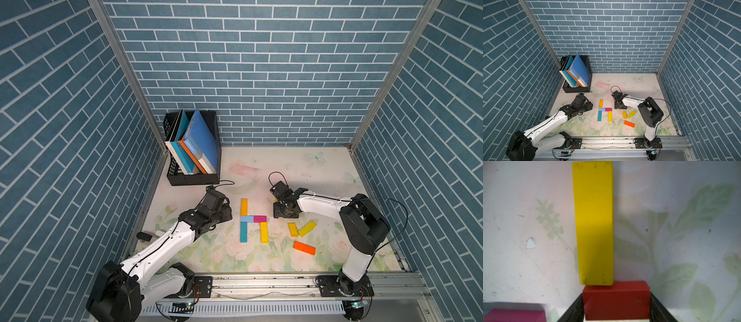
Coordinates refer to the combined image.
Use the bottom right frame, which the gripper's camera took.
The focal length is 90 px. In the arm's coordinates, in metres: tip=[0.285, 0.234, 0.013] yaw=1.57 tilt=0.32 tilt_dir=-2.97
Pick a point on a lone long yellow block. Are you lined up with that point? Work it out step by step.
Lone long yellow block: pixel (594, 223)
Where the gripper would land: (612, 295)
Gap right in the image ≈ -0.015 m
Gap up in the image ≈ 0.068 m
Image right, in the arm's axes = (cos(yaw), sin(yaw)) = (cos(1.57), sin(1.57)) = (0.001, 1.000)
Image up, in the arm's axes = (-sin(yaw), cos(yaw)) = (-1.000, 0.001)
Move = gap right × image right + gap up × image up = -0.015 × (0.001, 1.000) + 0.068 × (-1.000, 0.001) = (-0.068, -0.015) m
New position = tip + move = (0.285, 0.234) + (-0.068, -0.015) = (0.217, 0.219) m
Distance to move = √((-0.068)² + (-0.015)²) = 0.070 m
Lined up (within 0.02 m)? 0.070 ≥ 0.02, so no
